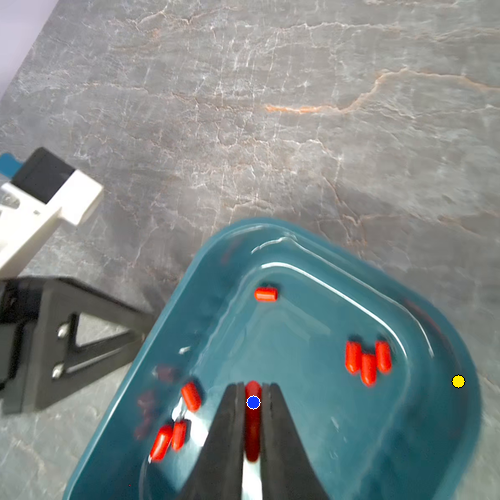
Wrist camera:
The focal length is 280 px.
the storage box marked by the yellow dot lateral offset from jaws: 9.9 centimeters right
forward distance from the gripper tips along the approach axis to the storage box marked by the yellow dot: 3.1 centimeters
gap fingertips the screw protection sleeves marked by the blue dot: 1.1 centimeters
